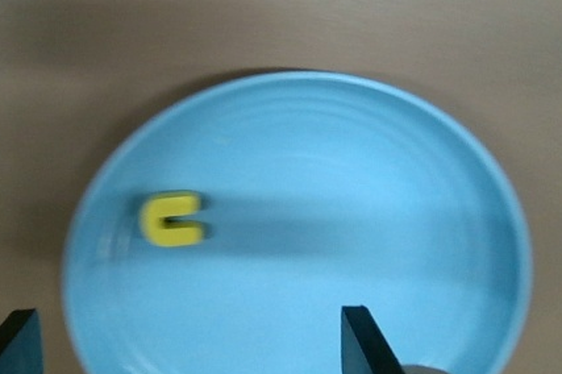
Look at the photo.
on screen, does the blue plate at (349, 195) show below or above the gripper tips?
Above
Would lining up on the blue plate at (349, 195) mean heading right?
Yes
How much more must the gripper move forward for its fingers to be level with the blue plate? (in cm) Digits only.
6.3
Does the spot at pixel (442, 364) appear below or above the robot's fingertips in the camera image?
Below
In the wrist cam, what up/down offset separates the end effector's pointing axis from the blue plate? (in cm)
up 2.3
